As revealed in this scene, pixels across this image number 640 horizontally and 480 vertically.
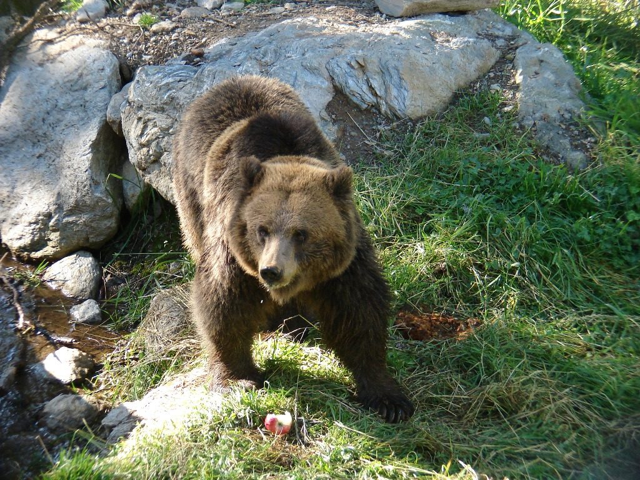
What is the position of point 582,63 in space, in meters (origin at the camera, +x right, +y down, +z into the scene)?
(2.93, -1.98, 6.76)

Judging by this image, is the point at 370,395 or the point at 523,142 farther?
the point at 523,142

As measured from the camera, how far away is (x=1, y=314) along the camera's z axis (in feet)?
18.4

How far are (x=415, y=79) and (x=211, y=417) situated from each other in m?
4.17

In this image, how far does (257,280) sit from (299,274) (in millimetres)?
389

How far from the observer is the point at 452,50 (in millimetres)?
6559

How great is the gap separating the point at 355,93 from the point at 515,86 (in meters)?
1.74

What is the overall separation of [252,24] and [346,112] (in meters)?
1.95

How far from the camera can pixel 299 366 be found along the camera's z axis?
14.6ft

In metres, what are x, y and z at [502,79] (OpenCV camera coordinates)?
(1.98, -1.74, 6.57)

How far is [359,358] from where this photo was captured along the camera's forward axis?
4.06m

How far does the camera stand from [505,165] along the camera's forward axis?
573cm

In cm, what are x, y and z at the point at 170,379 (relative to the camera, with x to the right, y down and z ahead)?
(-119, 112, 482)

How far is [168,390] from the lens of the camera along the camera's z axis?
4.51 metres

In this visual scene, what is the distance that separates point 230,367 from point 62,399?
4.70 feet

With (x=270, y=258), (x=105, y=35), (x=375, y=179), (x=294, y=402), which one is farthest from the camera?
(x=105, y=35)

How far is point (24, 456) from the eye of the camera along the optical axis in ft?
13.7

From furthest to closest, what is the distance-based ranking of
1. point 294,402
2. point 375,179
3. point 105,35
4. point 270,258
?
1. point 105,35
2. point 375,179
3. point 294,402
4. point 270,258

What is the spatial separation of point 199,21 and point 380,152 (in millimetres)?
3092

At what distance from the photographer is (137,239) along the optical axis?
6594 millimetres

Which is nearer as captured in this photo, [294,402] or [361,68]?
[294,402]

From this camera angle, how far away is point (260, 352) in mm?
4633

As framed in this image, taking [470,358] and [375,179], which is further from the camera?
[375,179]
